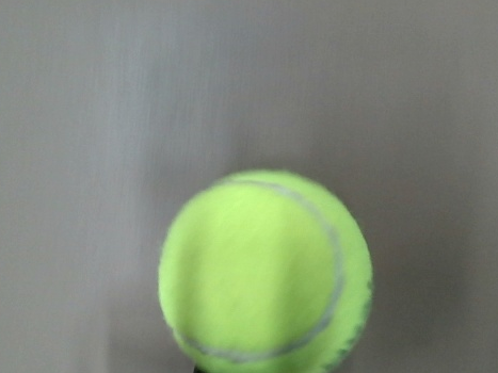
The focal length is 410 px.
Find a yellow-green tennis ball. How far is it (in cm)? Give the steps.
Pixel: (267, 270)
Edge pixels: (159, 280), (370, 280)
Size in pixels = 370 - 159 = 211 px
Physical size ≈ 6.2 cm
Depth = focal length × physical size / size in pixels = 410 × 6.2 / 211 = 12.0 cm
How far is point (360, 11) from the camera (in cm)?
15.3
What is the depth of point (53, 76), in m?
0.155
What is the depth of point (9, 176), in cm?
15.8
